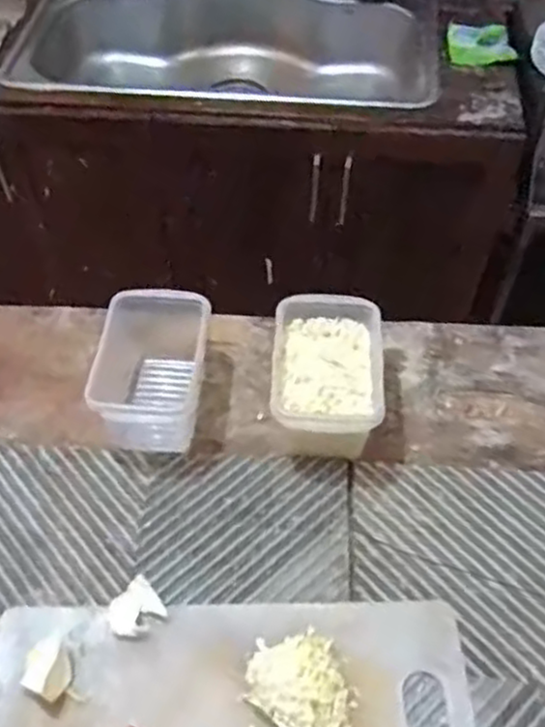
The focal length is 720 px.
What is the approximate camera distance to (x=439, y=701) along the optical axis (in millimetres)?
597

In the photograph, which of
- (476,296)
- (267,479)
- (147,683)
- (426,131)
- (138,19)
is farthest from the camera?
(138,19)

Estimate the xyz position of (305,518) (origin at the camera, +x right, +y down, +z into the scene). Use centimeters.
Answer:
(3.2, 15.0, 70.2)

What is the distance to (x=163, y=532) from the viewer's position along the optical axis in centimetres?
69.1

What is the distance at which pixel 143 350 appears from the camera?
2.711ft

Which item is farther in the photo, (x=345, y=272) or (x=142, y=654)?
(x=345, y=272)

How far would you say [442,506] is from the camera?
70.4cm

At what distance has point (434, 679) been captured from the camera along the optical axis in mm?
605

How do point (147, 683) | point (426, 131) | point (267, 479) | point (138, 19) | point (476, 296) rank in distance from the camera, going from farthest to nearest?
point (138, 19), point (476, 296), point (426, 131), point (267, 479), point (147, 683)

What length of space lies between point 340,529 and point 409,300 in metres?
0.834

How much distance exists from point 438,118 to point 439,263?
274mm

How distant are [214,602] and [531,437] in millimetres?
363

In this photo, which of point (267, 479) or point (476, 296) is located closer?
point (267, 479)

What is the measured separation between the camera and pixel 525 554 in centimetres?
67.6

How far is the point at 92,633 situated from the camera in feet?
2.071

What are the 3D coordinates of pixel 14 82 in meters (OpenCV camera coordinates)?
(-0.509, -0.552, 1.398)

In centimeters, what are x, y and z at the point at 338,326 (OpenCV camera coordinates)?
(6.9, -3.9, 76.4)

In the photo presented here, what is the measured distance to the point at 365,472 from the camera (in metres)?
0.728

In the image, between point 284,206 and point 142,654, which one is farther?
point 284,206

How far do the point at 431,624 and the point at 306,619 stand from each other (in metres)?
0.106

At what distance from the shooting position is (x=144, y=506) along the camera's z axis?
708mm

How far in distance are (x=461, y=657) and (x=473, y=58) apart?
3.723 feet

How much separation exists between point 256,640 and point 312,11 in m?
1.377
